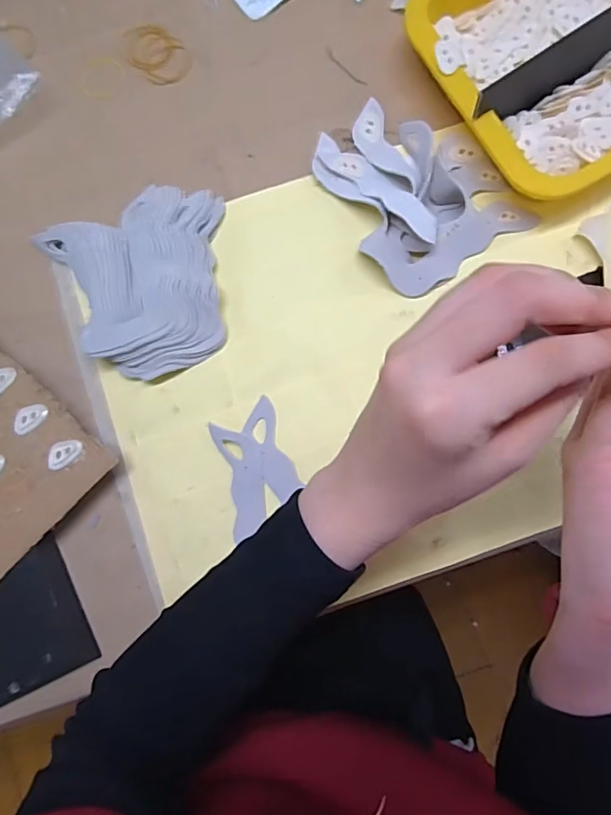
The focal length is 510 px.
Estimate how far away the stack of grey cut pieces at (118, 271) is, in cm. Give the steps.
Edge pixels: (150, 186), (150, 382)
Physical span ≈ 15.0 cm
Span in pixels = 382 - 186 = 196 px
Distance = focal length * physical span / span in pixels = 510 * 15.0 / 196 = 39.0 cm
